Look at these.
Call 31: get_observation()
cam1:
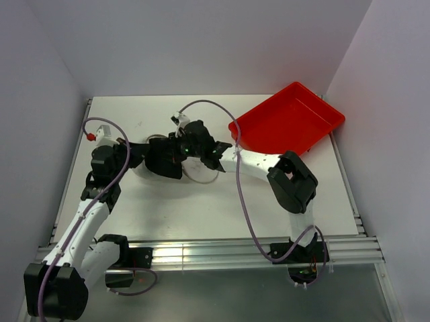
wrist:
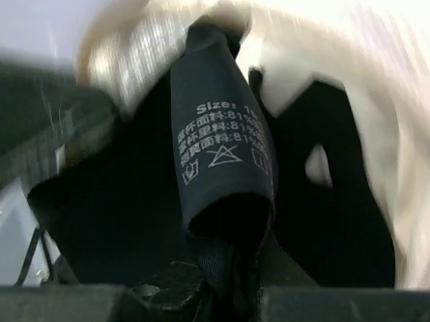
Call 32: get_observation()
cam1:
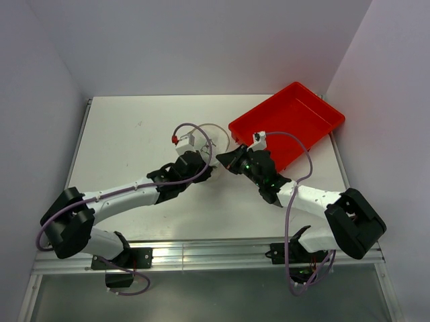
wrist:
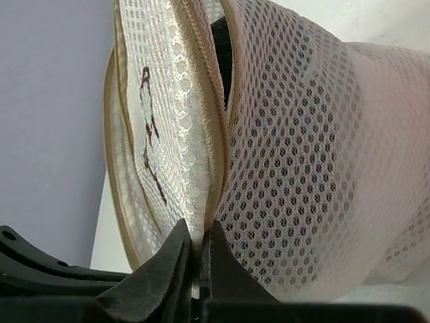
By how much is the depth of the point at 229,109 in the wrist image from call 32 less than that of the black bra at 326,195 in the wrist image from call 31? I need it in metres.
0.116
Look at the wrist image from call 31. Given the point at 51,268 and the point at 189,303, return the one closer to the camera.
point at 189,303
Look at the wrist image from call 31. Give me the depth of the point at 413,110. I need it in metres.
0.241
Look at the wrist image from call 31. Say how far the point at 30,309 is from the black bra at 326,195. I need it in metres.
0.232
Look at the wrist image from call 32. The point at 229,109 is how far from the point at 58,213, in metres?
0.659
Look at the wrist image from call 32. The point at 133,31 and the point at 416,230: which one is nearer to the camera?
point at 133,31
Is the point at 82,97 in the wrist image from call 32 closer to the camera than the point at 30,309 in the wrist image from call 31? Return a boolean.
False
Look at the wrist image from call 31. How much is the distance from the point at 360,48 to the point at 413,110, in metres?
0.067
